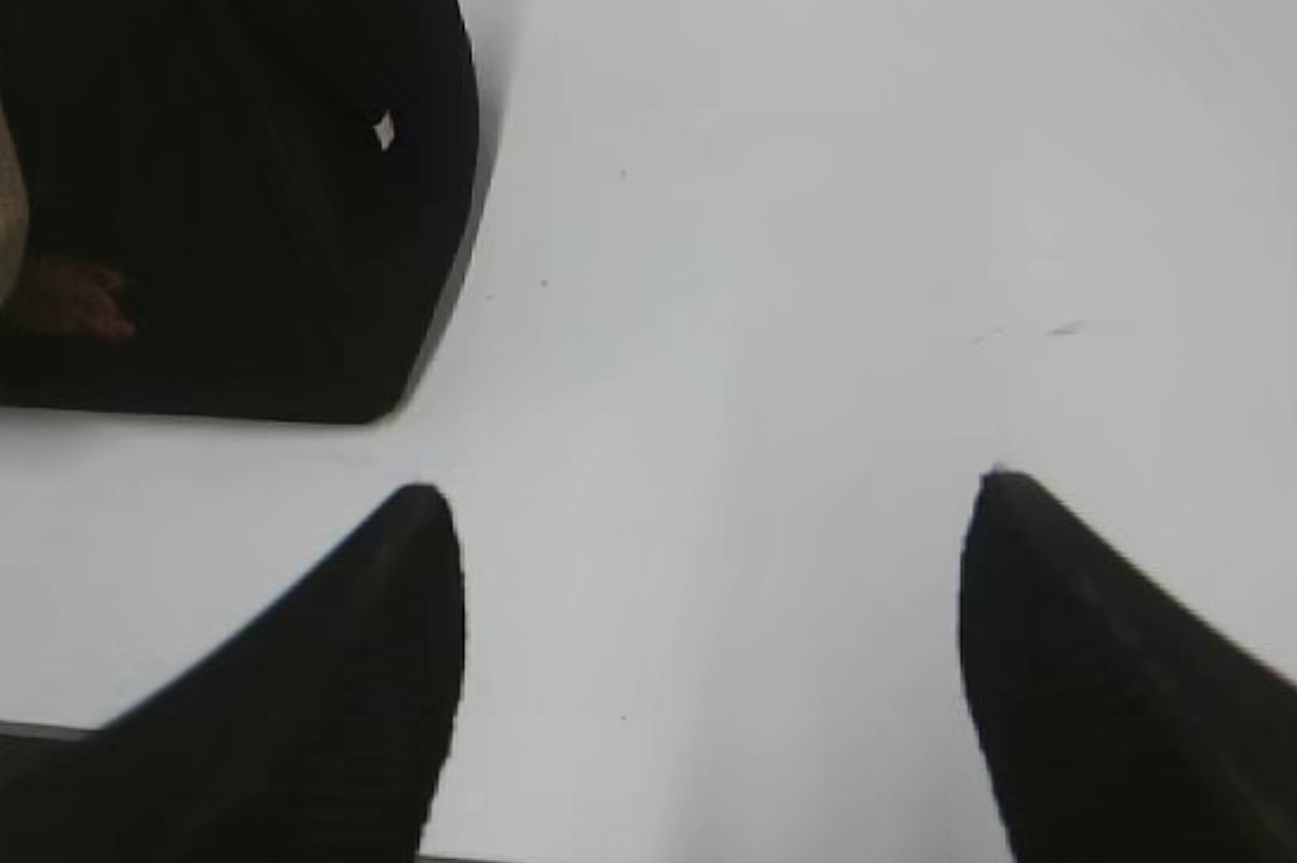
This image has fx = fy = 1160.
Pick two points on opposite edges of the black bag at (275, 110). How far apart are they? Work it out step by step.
Actual span: about 15.2 cm
Edge pixels: (1, 95), (475, 121)
Span in pixels = sqrt((475 - 1)^2 + (121 - 95)^2) = 475 px
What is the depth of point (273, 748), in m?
0.079
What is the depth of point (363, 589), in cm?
10.0
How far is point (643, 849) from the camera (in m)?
0.322
